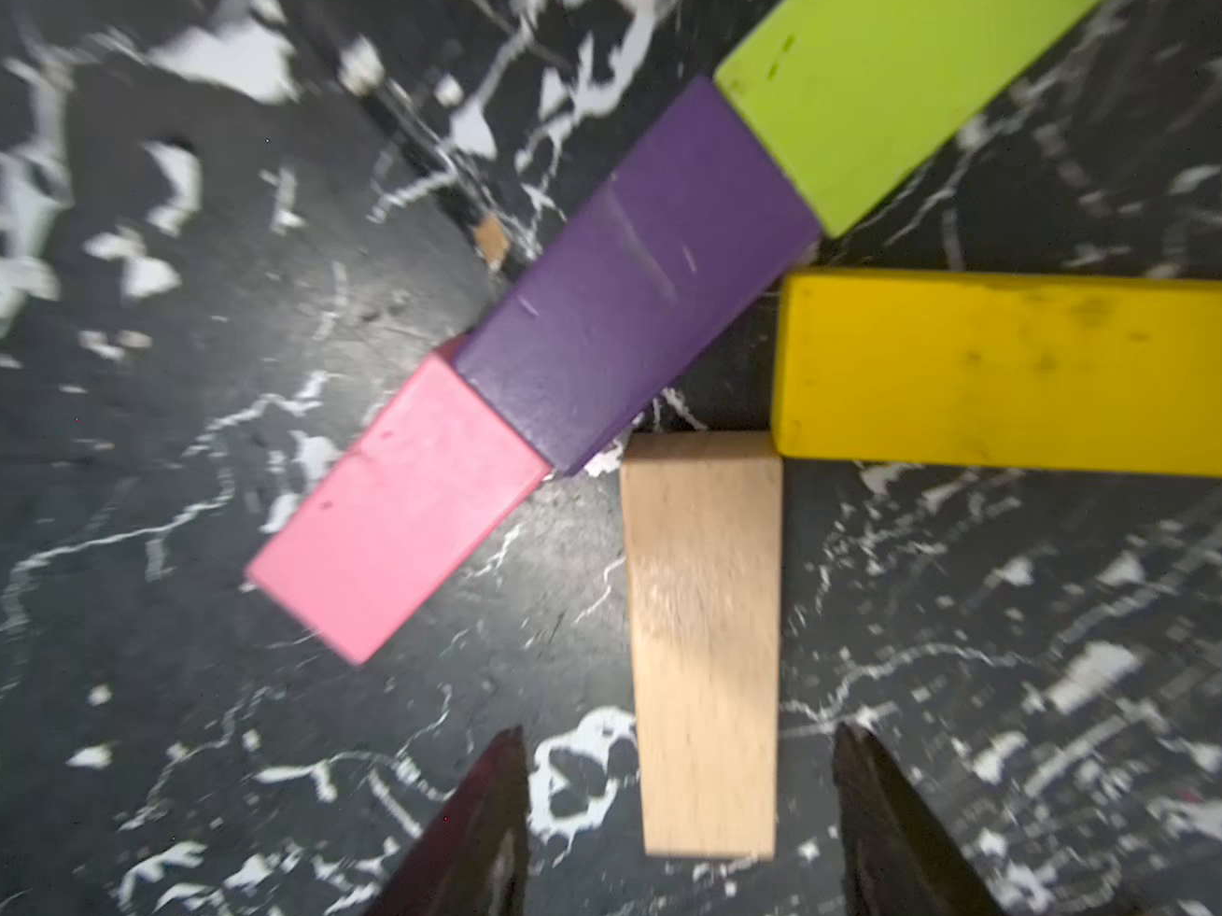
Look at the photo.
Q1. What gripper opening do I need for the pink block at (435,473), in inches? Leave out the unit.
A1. 1

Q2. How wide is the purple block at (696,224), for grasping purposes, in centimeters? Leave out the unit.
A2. 3

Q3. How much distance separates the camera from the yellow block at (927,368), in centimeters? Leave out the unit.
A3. 11

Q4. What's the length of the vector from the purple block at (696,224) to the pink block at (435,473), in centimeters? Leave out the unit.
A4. 6

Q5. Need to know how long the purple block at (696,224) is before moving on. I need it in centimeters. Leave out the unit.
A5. 6

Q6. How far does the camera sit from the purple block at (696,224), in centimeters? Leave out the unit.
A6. 10

